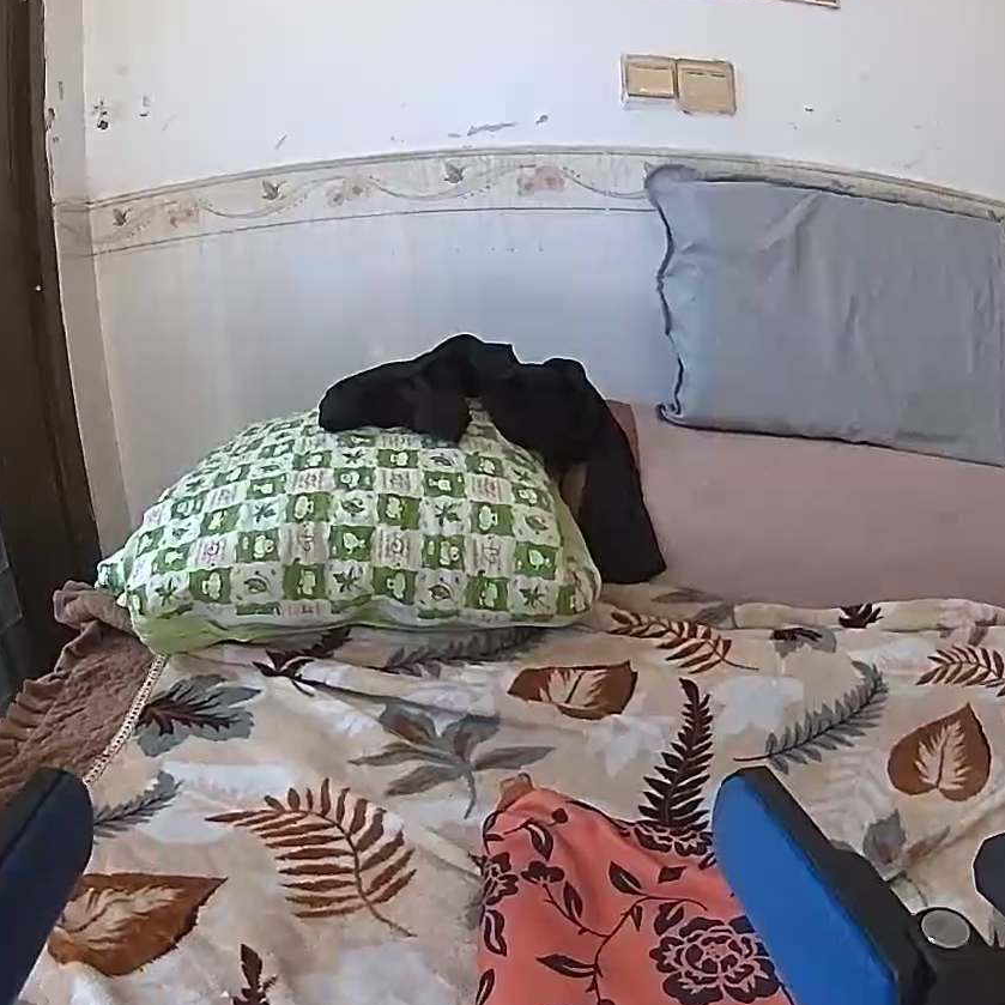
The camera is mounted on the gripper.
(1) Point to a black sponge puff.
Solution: Not found
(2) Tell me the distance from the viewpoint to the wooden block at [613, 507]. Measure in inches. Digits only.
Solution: Not in view
